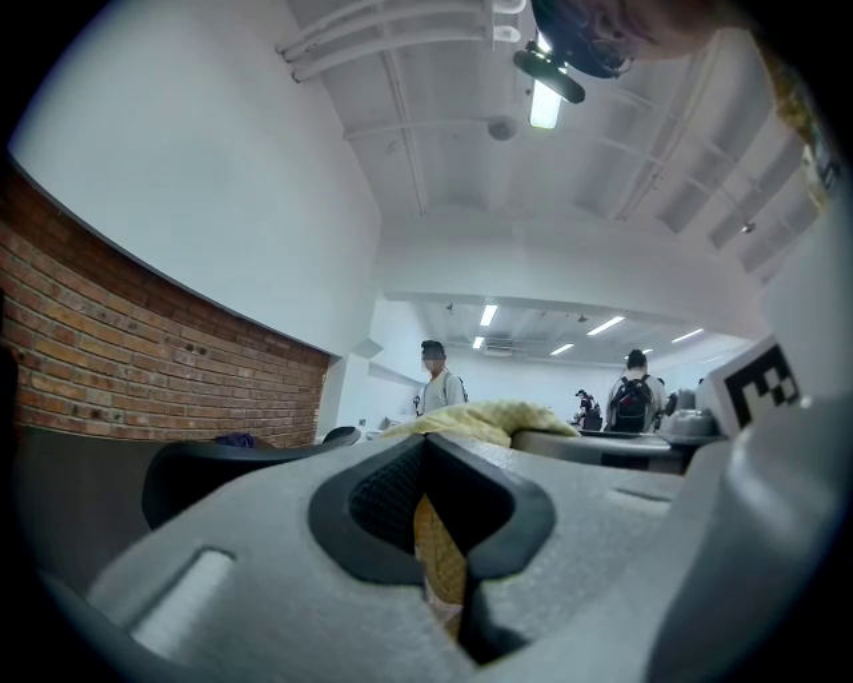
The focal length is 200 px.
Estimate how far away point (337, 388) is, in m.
1.650
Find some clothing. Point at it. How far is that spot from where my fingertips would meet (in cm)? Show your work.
Where the fingertips would meet: at (438, 431), depth ≈ 11.0 cm
Clothing: at (443, 392), depth ≈ 150.0 cm
Ahead = object depth − fingertip depth = 150.0 − 11.0 = 139.0 cm
Right of the fingertips ≈ 13.4 cm
Down from the fingertips ≈ 36.1 cm
Straight-line distance = √(ahead² + right² + down²) = √(139.0² + 13.4² + 36.1²) = 144.2 cm
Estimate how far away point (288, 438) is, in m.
1.262
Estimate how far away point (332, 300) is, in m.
1.494
